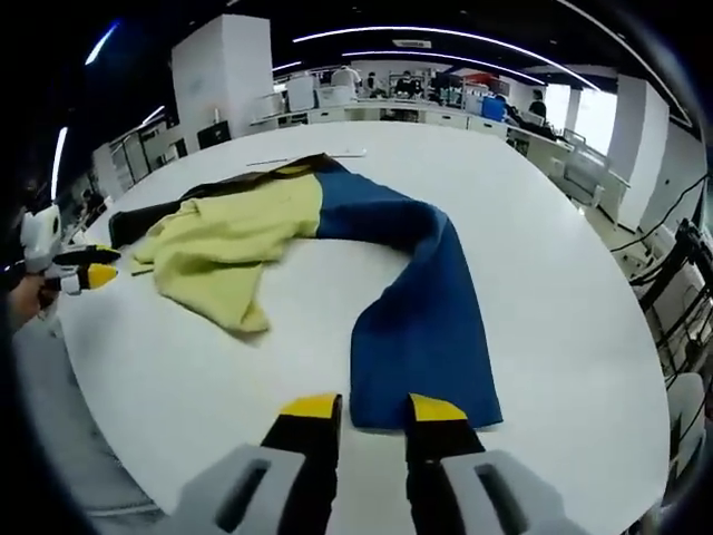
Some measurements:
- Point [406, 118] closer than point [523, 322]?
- nope
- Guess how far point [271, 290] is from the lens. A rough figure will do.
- Somewhere near 180 mm.
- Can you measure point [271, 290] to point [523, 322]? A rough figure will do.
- My estimate is 201 mm.
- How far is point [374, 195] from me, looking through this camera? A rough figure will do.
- It's 276 mm away.
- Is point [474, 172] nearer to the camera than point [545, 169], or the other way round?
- Point [474, 172] is in front.
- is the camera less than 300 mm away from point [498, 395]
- yep
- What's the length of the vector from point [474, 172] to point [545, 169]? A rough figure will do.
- Somewhere around 2776 mm.
